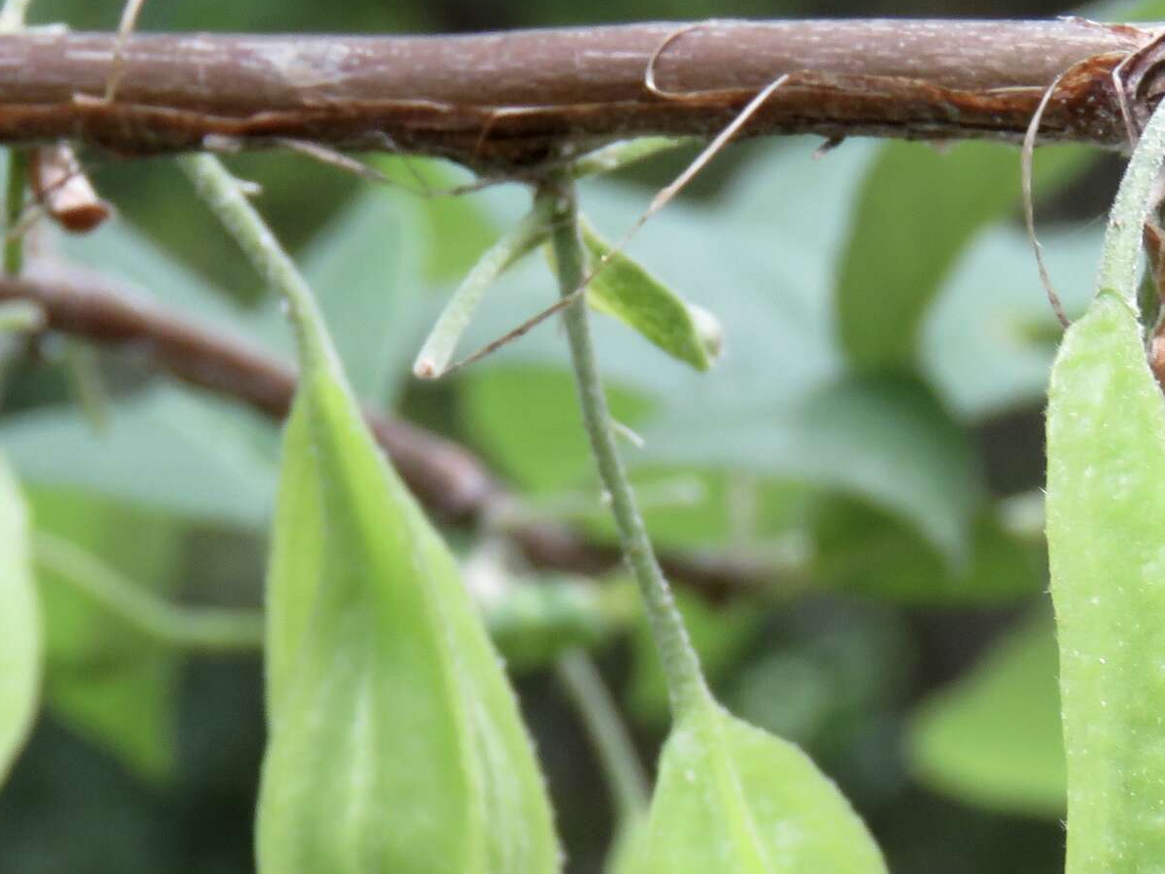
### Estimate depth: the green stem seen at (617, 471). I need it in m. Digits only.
0.127

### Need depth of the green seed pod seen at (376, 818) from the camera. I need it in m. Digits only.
0.132

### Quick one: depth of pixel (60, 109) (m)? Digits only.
0.132

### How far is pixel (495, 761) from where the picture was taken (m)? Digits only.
0.135

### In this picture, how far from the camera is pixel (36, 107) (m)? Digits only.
0.132

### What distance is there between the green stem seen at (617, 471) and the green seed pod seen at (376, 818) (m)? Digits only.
0.018

